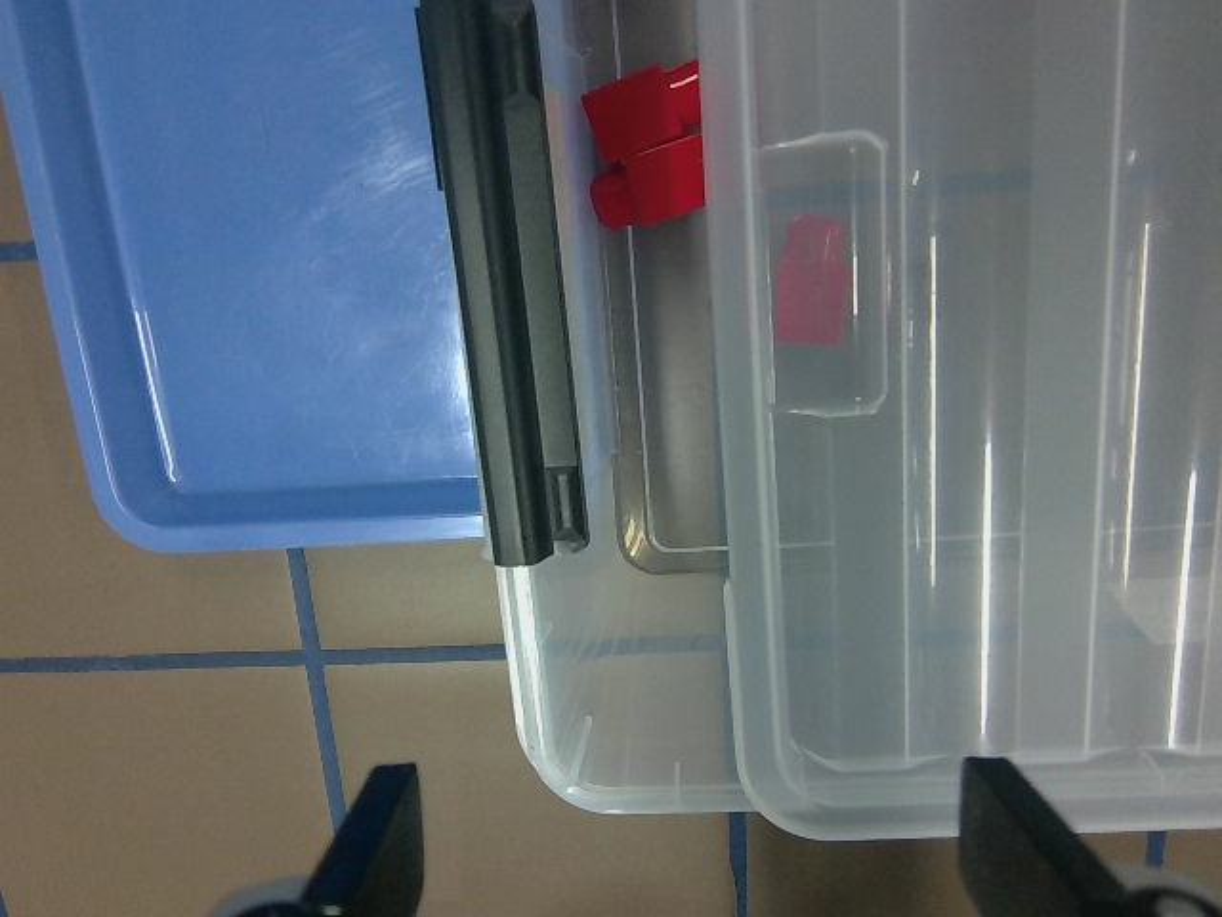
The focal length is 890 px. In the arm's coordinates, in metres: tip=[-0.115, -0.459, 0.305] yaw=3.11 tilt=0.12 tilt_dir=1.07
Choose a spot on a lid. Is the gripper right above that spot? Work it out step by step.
Lid: pixel (235, 199)
Spot straight below the gripper: (676, 440)
Error right in the image ~ -0.219 m
Error up in the image ~ 0.126 m
Image right, in the arm's axes = (cos(yaw), sin(yaw)) = (cos(3.11), sin(3.11)) = (-1.000, 0.032)
Image up, in the arm's axes = (-sin(yaw), cos(yaw)) = (-0.032, -1.000)
Move = error right * image right + error up * image up = -0.219 * (-1.000, 0.032) + 0.126 * (-0.032, -1.000) = (0.215, -0.133) m
Goal = tip + move = (-0.115, -0.459) + (0.215, -0.133) = (0.100, -0.592) m
Length of the move = sqrt(0.215**2 + (-0.133)**2) = 0.253 m
Lined up (within 0.02 m)? 0.253 >= 0.02, so no
